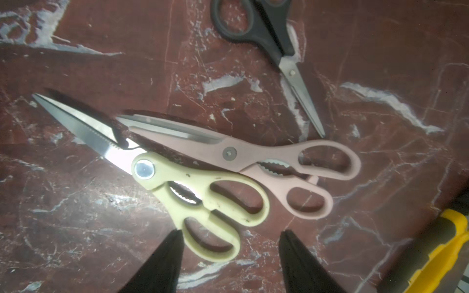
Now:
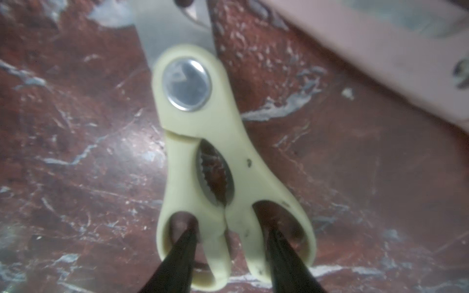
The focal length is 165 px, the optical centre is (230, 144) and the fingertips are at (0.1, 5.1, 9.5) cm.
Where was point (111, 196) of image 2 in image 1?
[74, 229]
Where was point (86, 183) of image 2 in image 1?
[57, 222]
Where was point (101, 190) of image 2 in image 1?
[67, 226]
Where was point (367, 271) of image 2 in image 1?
[245, 262]
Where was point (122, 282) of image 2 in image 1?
out of view
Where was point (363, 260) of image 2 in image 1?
[240, 254]
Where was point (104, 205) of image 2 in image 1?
[68, 237]
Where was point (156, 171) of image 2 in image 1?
[103, 210]
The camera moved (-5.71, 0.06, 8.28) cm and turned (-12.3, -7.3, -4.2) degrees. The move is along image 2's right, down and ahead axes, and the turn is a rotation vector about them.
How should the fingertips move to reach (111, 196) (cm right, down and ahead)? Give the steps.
Same point in image 1: (74, 229)
Lens distortion: small, but non-square pixels can throw off triangulation
Estimated depth ~ 8.7 cm
Right of the camera = (x - centre x) * depth / focal length = (111 - 230) * 8.7 / 165 = -6.3 cm
Down from the camera = (y - centre y) * depth / focal length = (196 - 144) * 8.7 / 165 = 2.7 cm
From the fingertips = (right, down, depth) - fingertips = (-6.3, 2.7, 8.7) - (0.1, 5.1, 9.5) = (-6.4, -2.4, -0.8) cm
Would closing now pinch that exact spot? no
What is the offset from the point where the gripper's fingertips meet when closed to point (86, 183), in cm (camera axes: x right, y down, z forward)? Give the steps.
Same point in image 1: (57, 222)
Lens distortion: small, but non-square pixels can throw off triangulation
Estimated depth ~ 8.4 cm
Right of the camera = (x - centre x) * depth / focal length = (86 - 230) * 8.4 / 165 = -7.3 cm
Down from the camera = (y - centre y) * depth / focal length = (183 - 144) * 8.4 / 165 = 2.0 cm
From the fingertips = (right, down, depth) - fingertips = (-7.3, 2.0, 8.4) - (0.1, 5.1, 9.5) = (-7.4, -3.1, -1.1) cm
Would closing now pinch that exact spot? no
